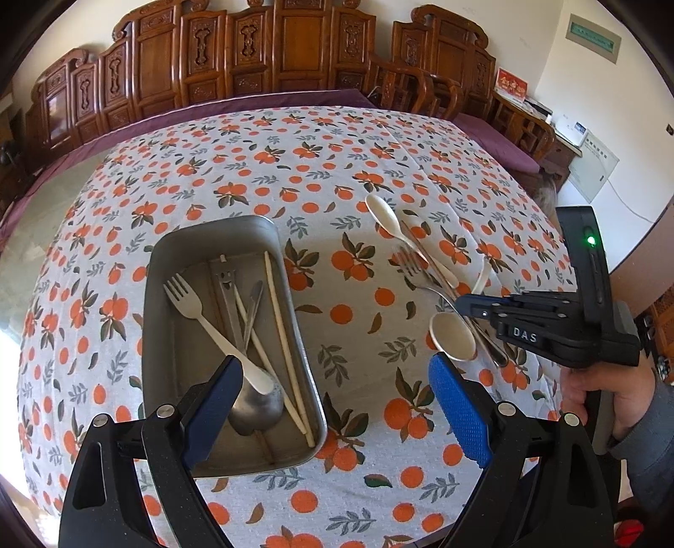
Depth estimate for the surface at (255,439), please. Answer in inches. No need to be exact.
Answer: 7
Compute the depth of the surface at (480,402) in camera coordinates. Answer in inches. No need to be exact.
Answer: 3
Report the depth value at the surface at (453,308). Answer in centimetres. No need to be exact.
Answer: 26
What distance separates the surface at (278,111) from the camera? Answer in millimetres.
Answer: 513
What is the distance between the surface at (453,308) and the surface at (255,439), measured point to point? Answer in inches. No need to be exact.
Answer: 9
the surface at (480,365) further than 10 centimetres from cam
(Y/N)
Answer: Y
